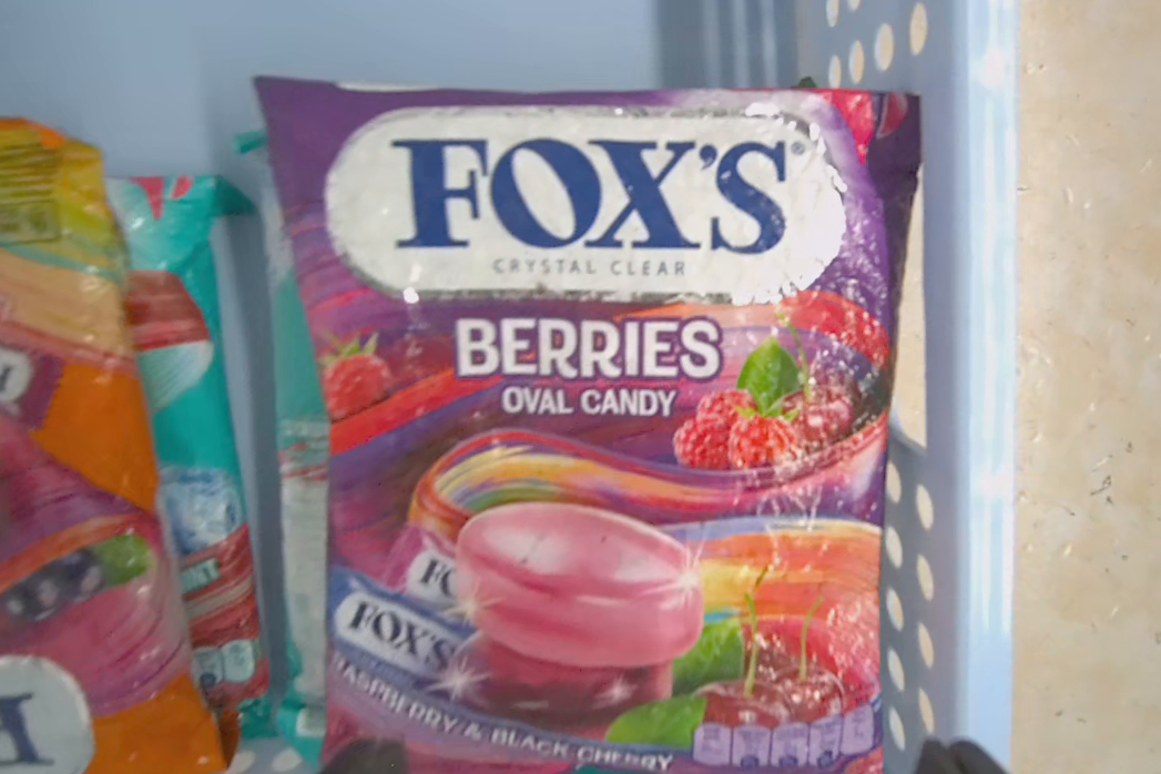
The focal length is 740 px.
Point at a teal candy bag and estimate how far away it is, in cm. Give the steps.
Pixel: (165, 210)
Edge pixels: (178, 177), (227, 720)
Apparent size = sqrt((227 - 178)^2 + (720 - 177)^2) = 545 px
Physical size ≈ 13.3 cm
Distance = focal length * physical size / apparent size = 740 * 13.3 / 545 = 18.1 cm
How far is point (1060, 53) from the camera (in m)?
0.205
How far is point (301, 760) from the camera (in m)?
0.202
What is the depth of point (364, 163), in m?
0.143
